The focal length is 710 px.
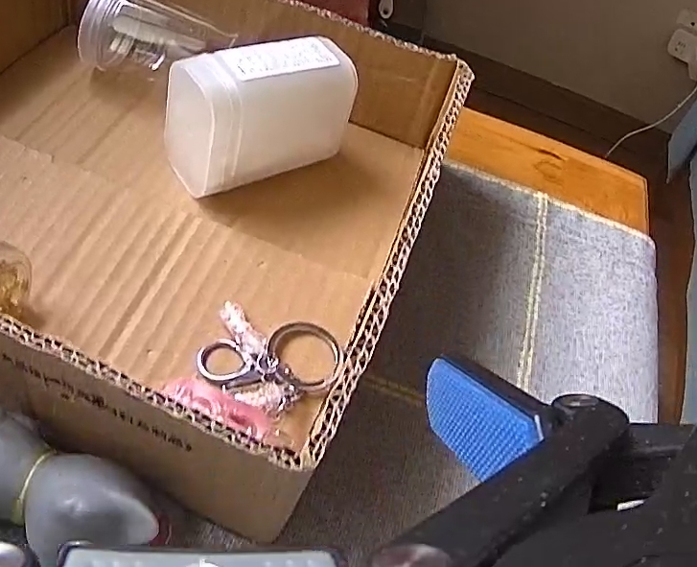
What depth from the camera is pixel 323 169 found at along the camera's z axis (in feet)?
1.23

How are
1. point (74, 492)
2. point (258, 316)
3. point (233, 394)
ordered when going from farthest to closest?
point (258, 316) > point (233, 394) > point (74, 492)

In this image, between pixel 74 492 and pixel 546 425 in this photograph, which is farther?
pixel 74 492

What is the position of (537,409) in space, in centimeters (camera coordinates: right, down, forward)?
(3.0, 2.0, 10.8)

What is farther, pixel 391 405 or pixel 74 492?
pixel 391 405

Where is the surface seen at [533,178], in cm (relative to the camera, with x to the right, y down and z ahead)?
(11.6, -6.1, 43.0)

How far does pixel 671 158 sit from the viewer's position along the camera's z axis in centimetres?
120.1

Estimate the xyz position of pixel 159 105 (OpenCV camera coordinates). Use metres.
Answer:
(-0.104, -0.099, 0.379)

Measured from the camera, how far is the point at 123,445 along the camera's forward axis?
0.23 m

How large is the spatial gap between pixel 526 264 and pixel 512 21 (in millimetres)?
1111

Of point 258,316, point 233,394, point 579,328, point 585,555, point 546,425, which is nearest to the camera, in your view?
point 585,555

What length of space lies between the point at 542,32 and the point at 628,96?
0.770 ft

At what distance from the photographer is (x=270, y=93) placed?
0.31 metres

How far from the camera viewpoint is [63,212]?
31.0 centimetres

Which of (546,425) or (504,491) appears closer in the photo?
(504,491)

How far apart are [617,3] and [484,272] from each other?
112.4 centimetres

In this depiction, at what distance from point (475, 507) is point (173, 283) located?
248 millimetres

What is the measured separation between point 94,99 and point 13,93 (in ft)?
0.15

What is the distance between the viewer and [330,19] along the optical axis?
365 mm

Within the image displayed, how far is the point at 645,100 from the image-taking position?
138.4 centimetres

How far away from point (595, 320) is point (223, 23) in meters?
0.26

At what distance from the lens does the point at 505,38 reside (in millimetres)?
1376

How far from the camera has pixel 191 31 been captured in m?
0.36
